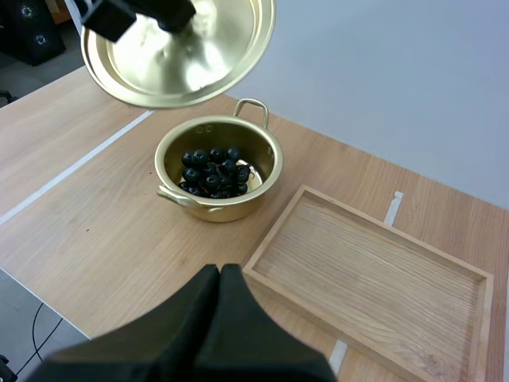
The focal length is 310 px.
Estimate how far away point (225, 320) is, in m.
0.07
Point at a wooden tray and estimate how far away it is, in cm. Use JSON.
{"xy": [410, 305], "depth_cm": 35.4}
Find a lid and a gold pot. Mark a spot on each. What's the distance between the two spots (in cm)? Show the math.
Lid: pixel (154, 68), depth ~ 25.1 cm
Gold pot: pixel (203, 133), depth ~ 44.7 cm
Difference in the image plane ~ 1.7 cm
Depth difference = 44.7 - 25.1 = 19.6 cm
Distance = sqrt(difference in the image plane**2 + depth difference**2) = sqrt(1.7**2 + 19.6**2) = 19.7 cm
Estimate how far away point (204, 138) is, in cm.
45.2
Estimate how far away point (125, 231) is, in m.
0.40
